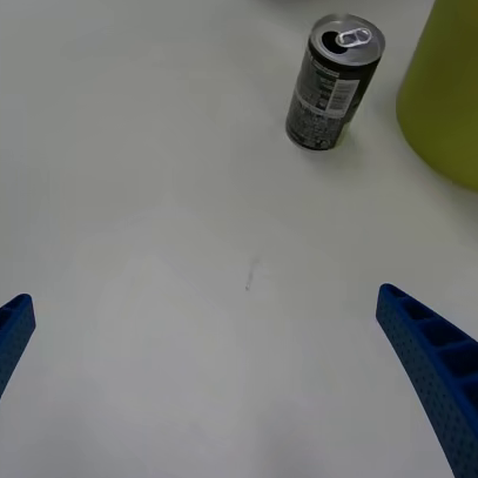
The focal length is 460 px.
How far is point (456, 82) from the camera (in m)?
0.325
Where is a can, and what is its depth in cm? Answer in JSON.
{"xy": [337, 64], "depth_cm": 31.0}
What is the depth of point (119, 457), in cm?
26.0
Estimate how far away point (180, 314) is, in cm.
30.7
